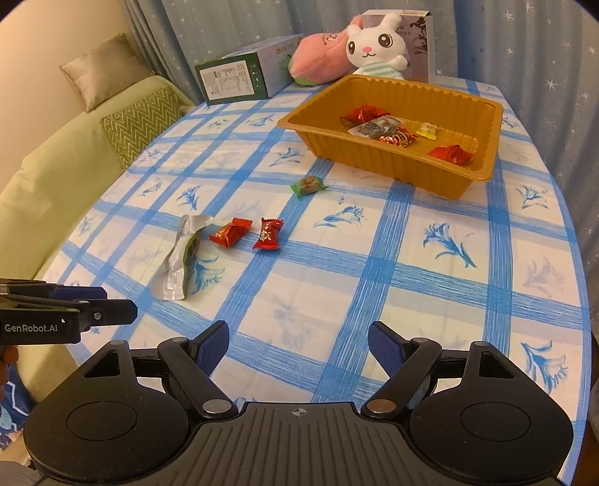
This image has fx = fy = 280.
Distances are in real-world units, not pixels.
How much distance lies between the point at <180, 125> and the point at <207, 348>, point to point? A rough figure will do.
0.69 m

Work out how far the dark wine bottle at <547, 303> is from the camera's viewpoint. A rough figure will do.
No dark wine bottle in view, so I can't say.

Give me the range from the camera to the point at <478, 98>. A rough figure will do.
0.30 m

